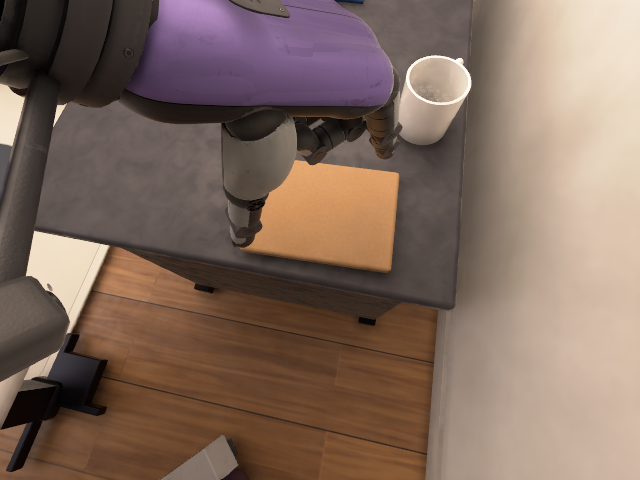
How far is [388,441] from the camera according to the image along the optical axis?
3.309 ft

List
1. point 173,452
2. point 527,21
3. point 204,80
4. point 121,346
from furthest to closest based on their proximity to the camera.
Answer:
point 121,346 > point 173,452 > point 527,21 > point 204,80

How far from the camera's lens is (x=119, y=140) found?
53.3 centimetres

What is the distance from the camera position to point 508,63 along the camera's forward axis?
946 millimetres

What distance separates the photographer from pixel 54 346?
81mm

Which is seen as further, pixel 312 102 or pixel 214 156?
pixel 214 156

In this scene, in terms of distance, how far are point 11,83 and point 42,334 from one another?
109mm

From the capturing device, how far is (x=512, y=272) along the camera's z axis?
2.337 ft

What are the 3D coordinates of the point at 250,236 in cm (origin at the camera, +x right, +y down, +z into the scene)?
(-7.4, -0.4, 32.7)

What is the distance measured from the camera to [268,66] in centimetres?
15.6

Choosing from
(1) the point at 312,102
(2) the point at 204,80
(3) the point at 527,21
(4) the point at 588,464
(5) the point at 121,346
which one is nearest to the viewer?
(2) the point at 204,80

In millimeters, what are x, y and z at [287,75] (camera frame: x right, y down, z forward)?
(-17, -88, 164)

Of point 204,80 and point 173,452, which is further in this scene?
point 173,452

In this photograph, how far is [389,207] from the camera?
0.456m

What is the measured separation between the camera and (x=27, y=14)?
0.322 feet

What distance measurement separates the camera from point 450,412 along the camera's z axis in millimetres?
910

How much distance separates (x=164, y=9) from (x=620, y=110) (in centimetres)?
65.5

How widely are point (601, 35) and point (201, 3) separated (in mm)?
752

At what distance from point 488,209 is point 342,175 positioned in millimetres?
625

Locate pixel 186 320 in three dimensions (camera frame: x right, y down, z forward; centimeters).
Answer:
(-50.1, 30.2, 115.7)

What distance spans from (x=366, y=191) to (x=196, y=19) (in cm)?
35.4

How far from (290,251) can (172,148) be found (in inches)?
11.18

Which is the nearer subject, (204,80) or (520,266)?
(204,80)
